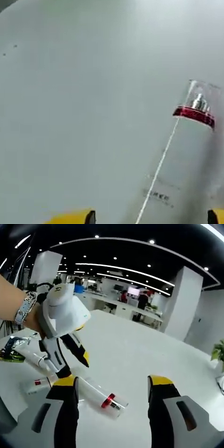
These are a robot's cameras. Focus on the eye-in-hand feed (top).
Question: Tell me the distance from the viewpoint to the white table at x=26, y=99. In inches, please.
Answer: 11.3 inches

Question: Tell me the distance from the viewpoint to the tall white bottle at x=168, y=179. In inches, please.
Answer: 4.9 inches

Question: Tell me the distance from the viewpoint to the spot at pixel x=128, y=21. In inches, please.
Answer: 14.4 inches

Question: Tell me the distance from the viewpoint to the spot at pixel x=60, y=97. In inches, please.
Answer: 10.6 inches

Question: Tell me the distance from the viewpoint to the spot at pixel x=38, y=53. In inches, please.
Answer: 14.8 inches

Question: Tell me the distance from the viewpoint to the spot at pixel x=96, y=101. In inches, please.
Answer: 9.7 inches

